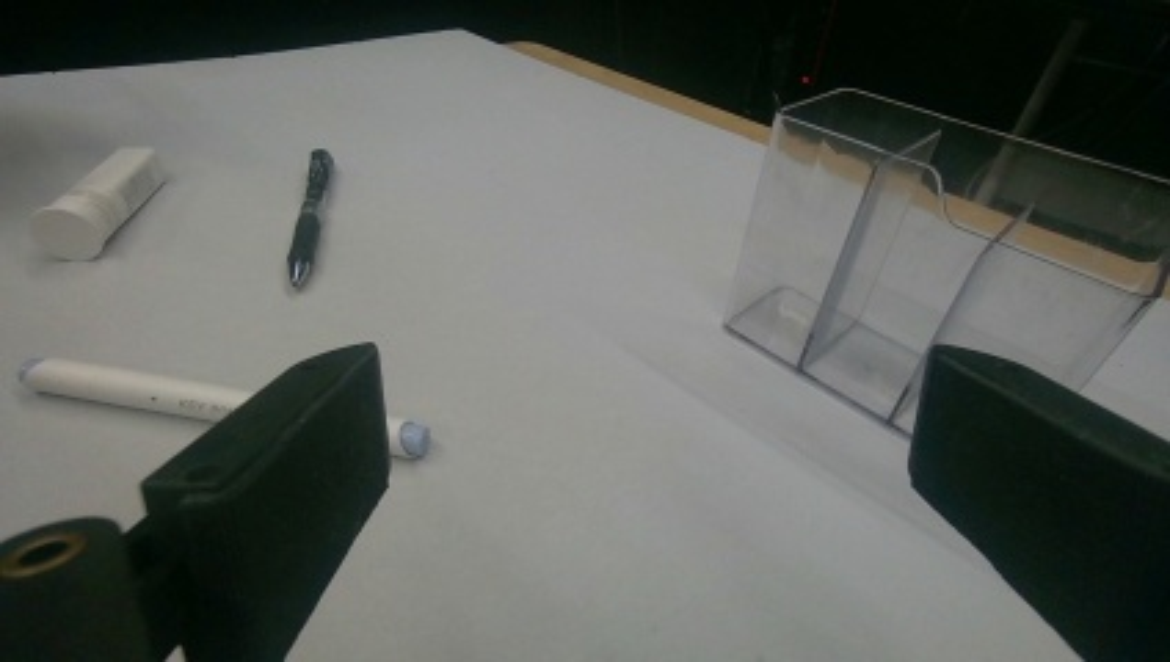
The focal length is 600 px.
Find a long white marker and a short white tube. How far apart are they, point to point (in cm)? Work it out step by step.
Long white marker: pixel (208, 401), depth ~ 20.7 cm
Short white tube: pixel (97, 202), depth ~ 28.5 cm
Difference across the image ~ 13.4 cm
Depth difference = 28.5 - 20.7 = 7.8 cm
Distance = sqrt(difference across the image**2 + depth difference**2) = sqrt(13.4**2 + 7.8**2) = 15.5 cm
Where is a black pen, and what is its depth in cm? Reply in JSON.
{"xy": [307, 216], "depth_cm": 31.1}
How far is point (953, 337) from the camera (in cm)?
20.5
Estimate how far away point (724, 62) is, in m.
1.73
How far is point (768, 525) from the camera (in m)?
0.20
